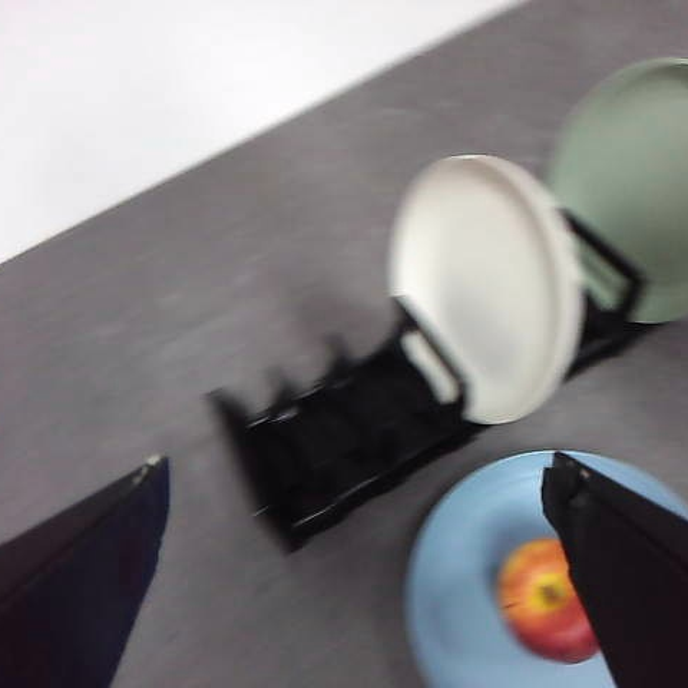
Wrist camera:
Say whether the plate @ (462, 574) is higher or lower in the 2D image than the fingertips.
lower
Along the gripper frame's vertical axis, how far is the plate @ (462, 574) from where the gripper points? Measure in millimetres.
244 millimetres down
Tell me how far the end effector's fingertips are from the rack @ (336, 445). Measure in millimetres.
407 millimetres
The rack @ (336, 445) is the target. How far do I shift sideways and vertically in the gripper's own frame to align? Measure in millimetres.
19 millimetres left; 193 millimetres down
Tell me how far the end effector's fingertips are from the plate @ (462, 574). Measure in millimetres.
367 millimetres
